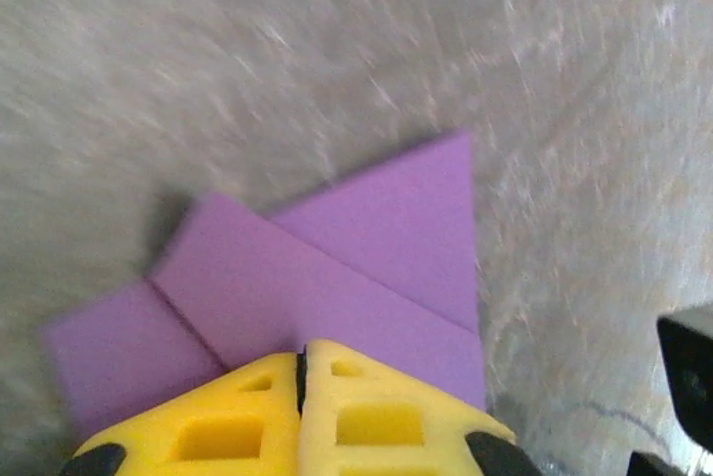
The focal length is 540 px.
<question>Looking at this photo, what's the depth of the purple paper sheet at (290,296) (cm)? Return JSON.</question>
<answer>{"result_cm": 9.4}</answer>
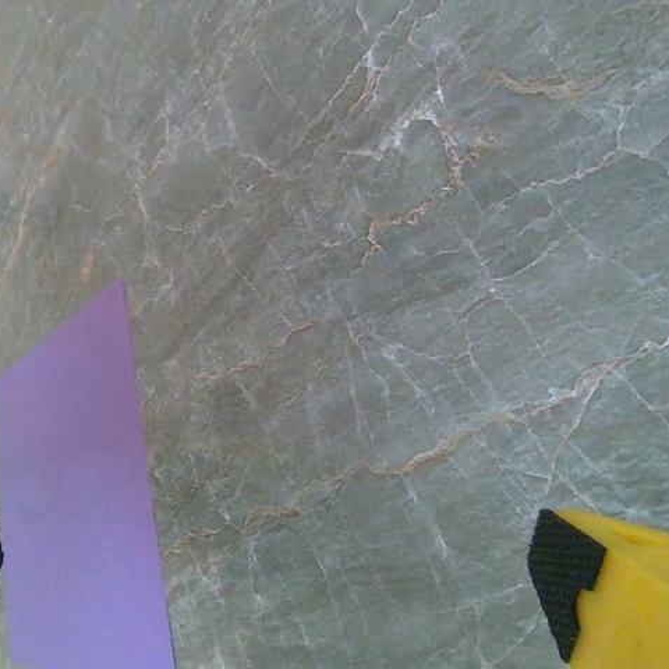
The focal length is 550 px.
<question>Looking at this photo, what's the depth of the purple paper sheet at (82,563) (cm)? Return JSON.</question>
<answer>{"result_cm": 28.9}</answer>
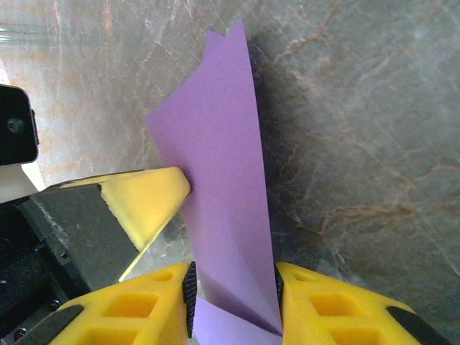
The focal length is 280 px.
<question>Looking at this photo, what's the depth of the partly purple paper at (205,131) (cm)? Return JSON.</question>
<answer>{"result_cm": 12.2}</answer>
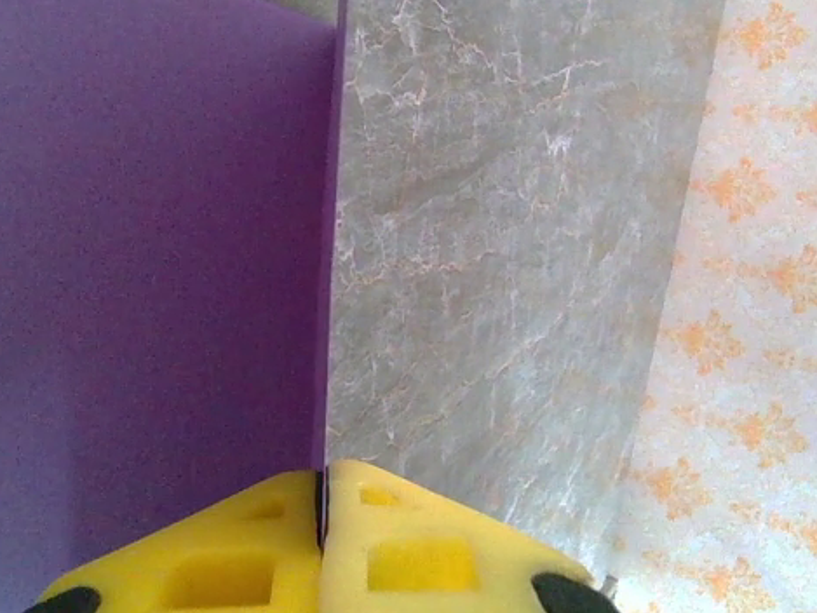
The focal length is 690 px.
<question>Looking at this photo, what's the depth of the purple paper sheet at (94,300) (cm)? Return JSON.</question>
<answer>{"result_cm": 11.2}</answer>
